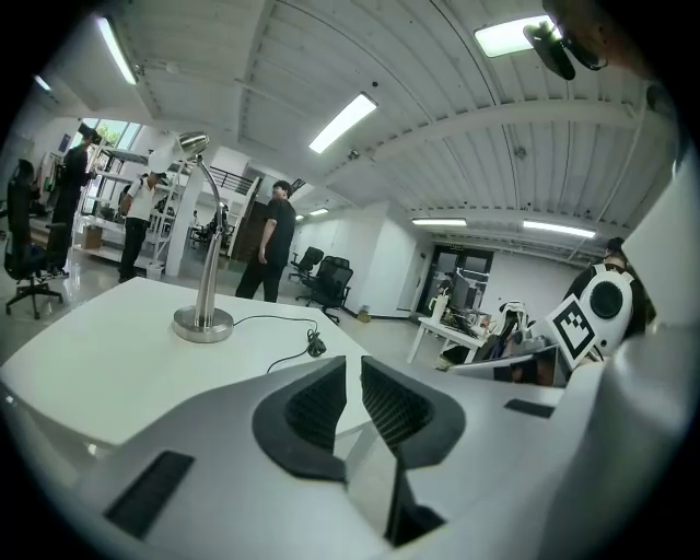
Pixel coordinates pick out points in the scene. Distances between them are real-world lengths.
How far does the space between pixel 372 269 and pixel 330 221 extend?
8.446 feet

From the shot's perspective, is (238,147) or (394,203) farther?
(394,203)

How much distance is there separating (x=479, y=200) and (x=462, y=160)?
1.080 metres

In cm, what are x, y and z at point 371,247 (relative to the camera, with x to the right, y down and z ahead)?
(46.4, -67.9, 363.2)

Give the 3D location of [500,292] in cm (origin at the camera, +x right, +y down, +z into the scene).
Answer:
(382.6, 37.5, 335.0)

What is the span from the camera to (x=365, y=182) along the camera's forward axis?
3175mm

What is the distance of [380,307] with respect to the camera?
395.5 centimetres

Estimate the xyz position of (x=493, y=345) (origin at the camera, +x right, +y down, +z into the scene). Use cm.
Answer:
(129.3, 60.8, 115.0)

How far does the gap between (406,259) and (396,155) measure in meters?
2.617

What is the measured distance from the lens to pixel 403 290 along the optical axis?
172.62 inches

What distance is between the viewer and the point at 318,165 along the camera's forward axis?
9.834 feet

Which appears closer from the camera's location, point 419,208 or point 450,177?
point 450,177

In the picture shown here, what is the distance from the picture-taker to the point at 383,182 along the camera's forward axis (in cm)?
299.8

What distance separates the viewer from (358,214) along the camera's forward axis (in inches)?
166.55

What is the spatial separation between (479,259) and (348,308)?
3885 millimetres

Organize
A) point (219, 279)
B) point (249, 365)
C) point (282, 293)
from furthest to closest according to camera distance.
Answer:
1. point (282, 293)
2. point (219, 279)
3. point (249, 365)

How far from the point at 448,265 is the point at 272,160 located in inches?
209.07

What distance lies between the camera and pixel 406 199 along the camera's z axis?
338.5cm

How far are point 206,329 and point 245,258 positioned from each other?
18.559 feet

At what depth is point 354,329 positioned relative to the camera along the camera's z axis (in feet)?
9.463

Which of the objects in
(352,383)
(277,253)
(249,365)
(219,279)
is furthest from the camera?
(219,279)

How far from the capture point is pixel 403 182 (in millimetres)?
2800

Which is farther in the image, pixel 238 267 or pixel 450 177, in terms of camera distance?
pixel 238 267
